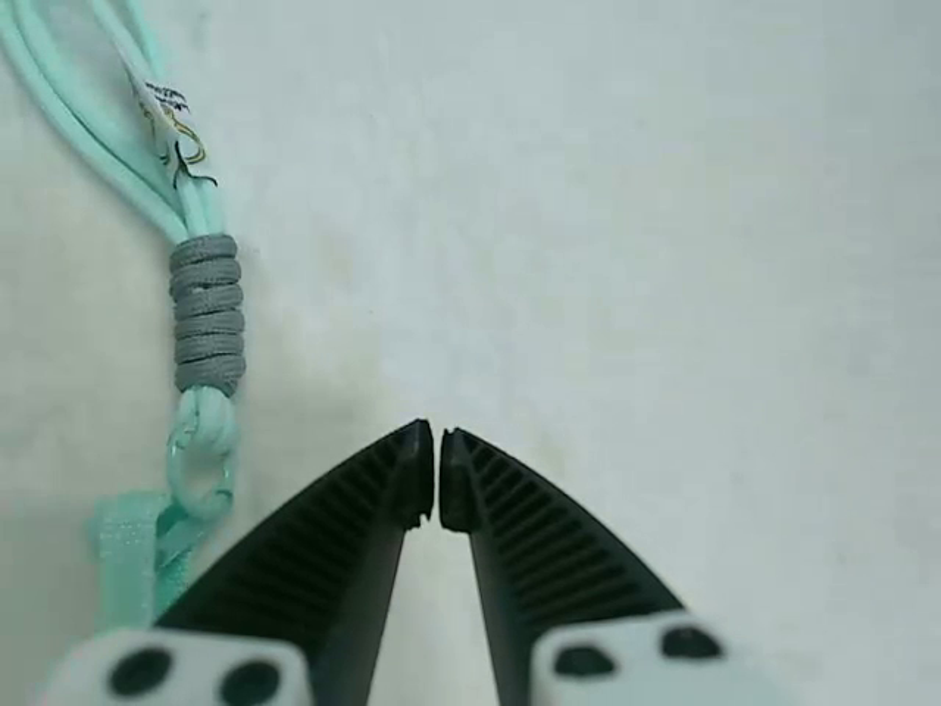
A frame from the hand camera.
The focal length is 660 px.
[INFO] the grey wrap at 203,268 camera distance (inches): 6.6
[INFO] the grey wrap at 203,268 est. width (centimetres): 1.6
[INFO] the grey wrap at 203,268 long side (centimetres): 3.8
